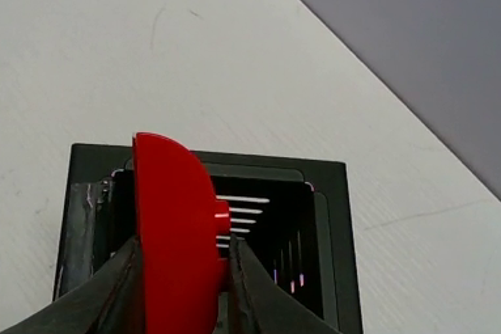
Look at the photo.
Query: Would tapping the open black container at (330, 225) from the left move it closer to the middle of the image?
Result: no
Query: If the red half-round lego at (174, 225) gets towed away from the middle of the image, which side goes last, left or right?
Result: right
Query: Suppose a toy car drives from the open black container at (330, 225) straight to the photo's right side. Does it have to cross the middle of the photo?
Result: no
Query: With x increasing rightward, is the step dx from the image centre to the red half-round lego at (174, 225) positive?
Result: no
